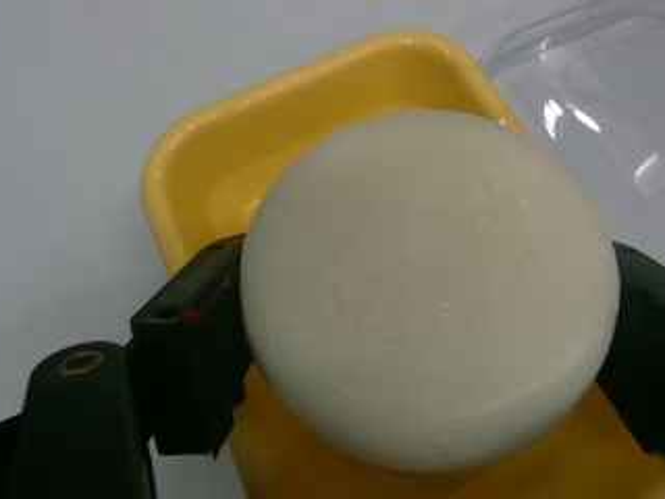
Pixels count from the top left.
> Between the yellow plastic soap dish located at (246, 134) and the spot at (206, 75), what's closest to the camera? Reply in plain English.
Should be the yellow plastic soap dish located at (246, 134).
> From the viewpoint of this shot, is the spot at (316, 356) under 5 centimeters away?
no
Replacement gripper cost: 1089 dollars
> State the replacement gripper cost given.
1089 dollars
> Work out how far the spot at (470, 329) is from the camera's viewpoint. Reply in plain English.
That's 6.4 centimeters.
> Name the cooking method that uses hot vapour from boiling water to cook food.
Steaming
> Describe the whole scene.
A dark gripper holds a round, off-white object that looks like a bar of soap above a yellow tray with rounded corners. A clear plastic item sits at the upper right, and everything is on a plain, pale grey surface.
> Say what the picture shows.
The picture shows a gripper holding a smooth, round, whitish object over a yellow container.
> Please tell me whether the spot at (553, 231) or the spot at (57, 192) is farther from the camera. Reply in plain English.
The spot at (57, 192), I'd say.
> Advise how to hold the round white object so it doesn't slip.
Grip its sides firmly and evenly.
